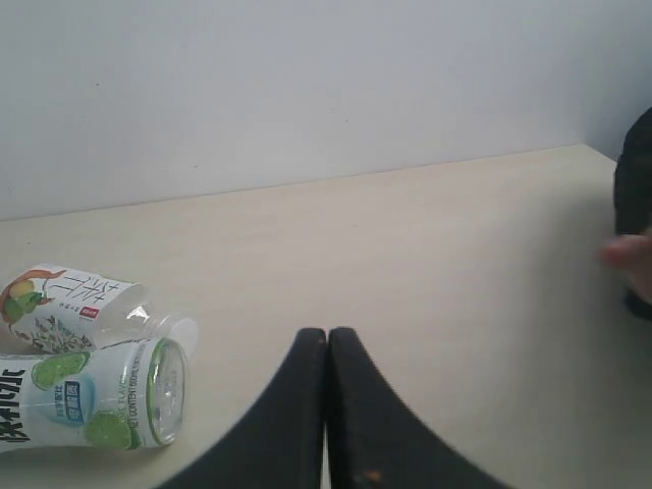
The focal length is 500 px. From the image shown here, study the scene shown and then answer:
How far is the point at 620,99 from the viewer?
67.4 centimetres

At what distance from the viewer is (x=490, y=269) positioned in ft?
1.479

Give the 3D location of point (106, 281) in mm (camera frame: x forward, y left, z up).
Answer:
(408, 176, -46)

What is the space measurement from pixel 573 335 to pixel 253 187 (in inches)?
17.86

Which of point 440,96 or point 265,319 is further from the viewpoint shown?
point 440,96

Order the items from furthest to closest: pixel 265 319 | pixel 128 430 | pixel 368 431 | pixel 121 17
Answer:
pixel 121 17, pixel 265 319, pixel 128 430, pixel 368 431

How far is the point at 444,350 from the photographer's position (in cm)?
36.9

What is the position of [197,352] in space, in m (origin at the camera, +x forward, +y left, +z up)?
(0.405, 0.102, -0.103)

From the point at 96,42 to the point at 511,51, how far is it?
0.505 metres

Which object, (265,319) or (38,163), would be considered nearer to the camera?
(265,319)

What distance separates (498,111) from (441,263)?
296 millimetres

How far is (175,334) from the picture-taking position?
0.387m

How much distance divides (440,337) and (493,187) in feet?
0.908

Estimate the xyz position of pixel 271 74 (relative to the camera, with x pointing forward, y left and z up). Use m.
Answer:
(0.626, 0.066, 0.186)

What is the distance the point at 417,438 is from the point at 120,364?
27.5 centimetres

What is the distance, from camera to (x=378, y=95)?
647 mm

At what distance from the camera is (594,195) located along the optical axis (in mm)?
554

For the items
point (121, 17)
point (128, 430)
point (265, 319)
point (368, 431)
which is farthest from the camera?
point (121, 17)

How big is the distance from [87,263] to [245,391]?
30.8 centimetres

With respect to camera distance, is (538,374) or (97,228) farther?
(97,228)

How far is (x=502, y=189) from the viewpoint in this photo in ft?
1.936

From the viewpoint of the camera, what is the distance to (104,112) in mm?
643

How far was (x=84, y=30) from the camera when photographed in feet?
1.944
